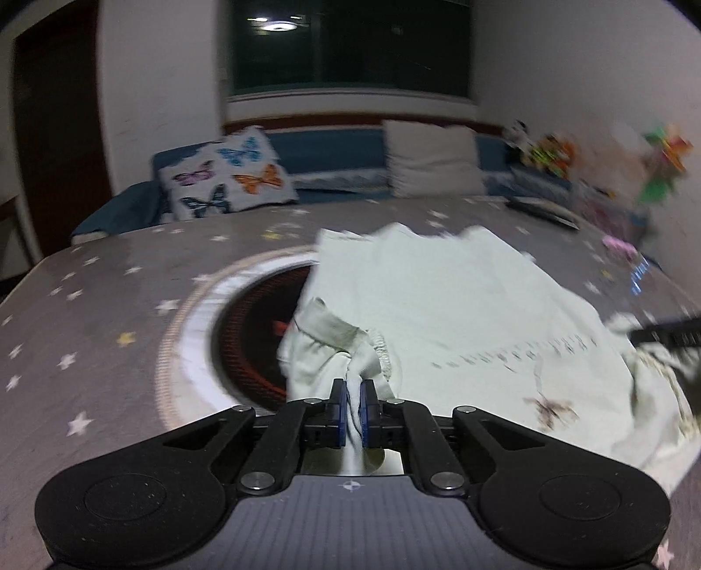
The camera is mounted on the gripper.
The depth of the spot at pixel (94, 252) exceeds that of the spot at pixel (77, 295) by 11.3 cm.
The picture puts the spot at pixel (427, 558) at a depth of 3.9 cm.
Measured from the camera, the spot at pixel (538, 141) is 172.4 cm away.
The distance from the camera to the spot at pixel (248, 382) is 23.3 cm.
From where the picture was taken, the spot at pixel (621, 355) is about 22.6 cm away.
